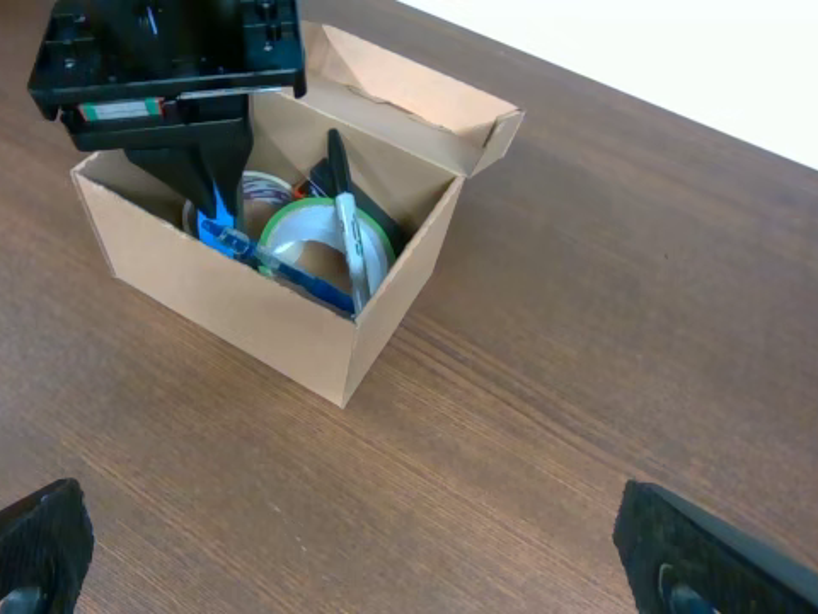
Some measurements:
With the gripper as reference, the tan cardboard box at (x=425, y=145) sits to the right.
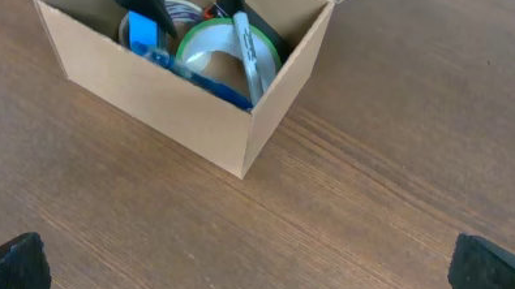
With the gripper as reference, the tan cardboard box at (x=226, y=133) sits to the left.
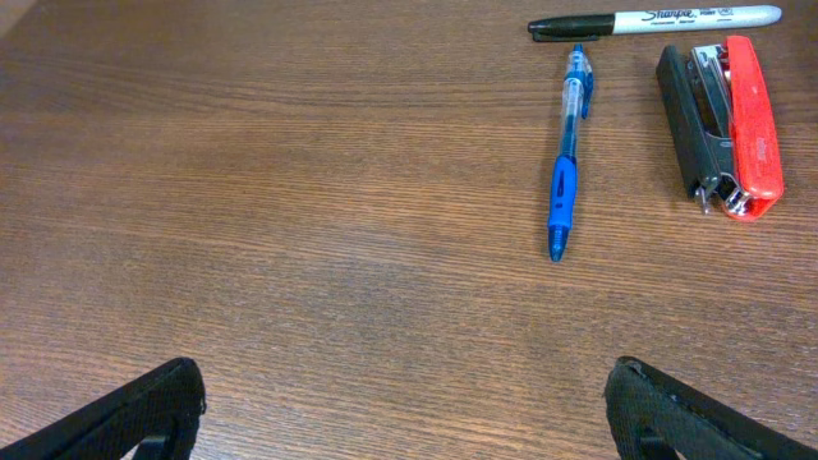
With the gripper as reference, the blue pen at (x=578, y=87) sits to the right.
